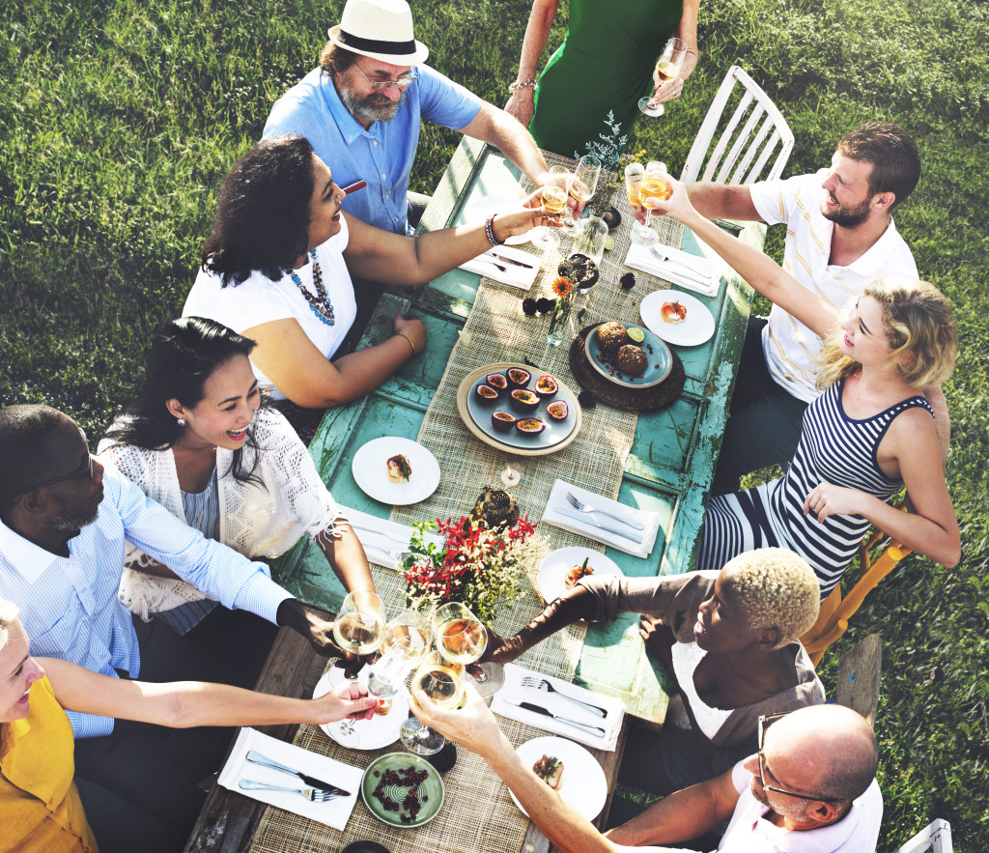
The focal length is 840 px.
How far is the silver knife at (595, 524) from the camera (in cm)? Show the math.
Edge pixels: (554, 508), (643, 539)
True size across the line of sight: about 34.0 cm
Apparent size = sqrt((643 - 554)^2 + (539 - 508)^2) = 94 px
Depth = focal length * true size / apparent size = 840 * 34.0 / 94 = 303.8 cm
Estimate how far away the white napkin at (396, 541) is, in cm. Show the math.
Edge pixels: (339, 509), (444, 541)
True size across the line of sight: about 37.6 cm
Apparent size = sqrt((444 - 339)^2 + (541 - 509)^2) = 110 px
Depth = focal length * true size / apparent size = 840 * 37.6 / 110 = 287.1 cm
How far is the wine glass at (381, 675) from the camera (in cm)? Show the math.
Edge pixels: (412, 612), (350, 738)
True size across the line of sight: about 39.4 cm
Apparent size = sqrt((412 - 350)^2 + (738 - 612)^2) = 140 px
Depth = focal length * true size / apparent size = 840 * 39.4 / 140 = 236.4 cm
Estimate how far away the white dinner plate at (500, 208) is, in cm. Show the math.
Edge pixels: (474, 201), (536, 233)
True size across the line of sight: about 33.3 cm
Apparent size = sqrt((536 - 474)^2 + (233 - 201)^2) = 70 px
Depth = focal length * true size / apparent size = 840 * 33.3 / 70 = 399.6 cm
